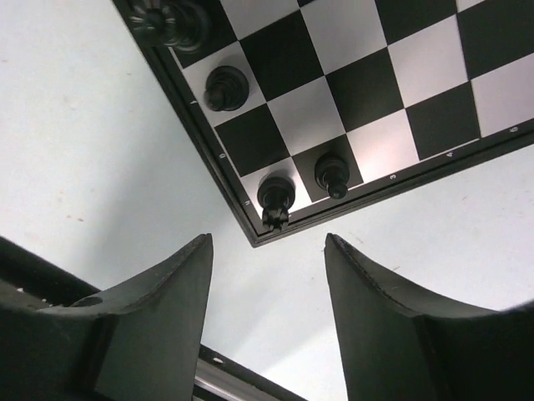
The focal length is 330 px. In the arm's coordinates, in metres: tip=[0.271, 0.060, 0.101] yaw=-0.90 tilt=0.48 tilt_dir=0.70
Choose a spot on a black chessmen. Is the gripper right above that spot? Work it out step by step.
Black chessmen: at (277, 190)
Going straight down, the gripper lands at: (270, 196)
Offset right in the image ≈ 0.003 m
Offset up in the image ≈ 0.001 m
Image right, in the arm's axes = (cos(yaw), sin(yaw)) = (cos(-0.90), sin(-0.90)) = (0.622, -0.783)
Image up, in the arm's axes = (-sin(yaw), cos(yaw)) = (0.783, 0.622)
Move = offset right × image right + offset up × image up = 0.003 × (0.622, -0.783) + 0.001 × (0.783, 0.622) = (0.003, -0.002) m
New position = tip + move = (0.271, 0.060) + (0.003, -0.002) = (0.274, 0.058) m
Length of the move = √(0.003² + (-0.002)²) = 0.004 m
Lined up (within 0.02 m)? 0.004 < 0.02, so yes
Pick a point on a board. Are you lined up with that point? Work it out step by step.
Board: at (412, 88)
Going straight down, the gripper lands at: (270, 196)
Offset right in the image ≈ 0.079 m
Offset up in the image ≈ 0.061 m
Image right, in the arm's axes = (cos(yaw), sin(yaw)) = (cos(-0.90), sin(-0.90)) = (0.622, -0.783)
Image up, in the arm's axes = (-sin(yaw), cos(yaw)) = (0.783, 0.622)
Move = offset right × image right + offset up × image up = 0.079 × (0.622, -0.783) + 0.061 × (0.783, 0.622) = (0.097, -0.024) m
New position = tip + move = (0.271, 0.060) + (0.097, -0.024) = (0.368, 0.036) m
Length of the move = √(0.097² + (-0.024)²) = 0.100 m
Lined up (within 0.02 m)? 0.100 ≥ 0.02, so no
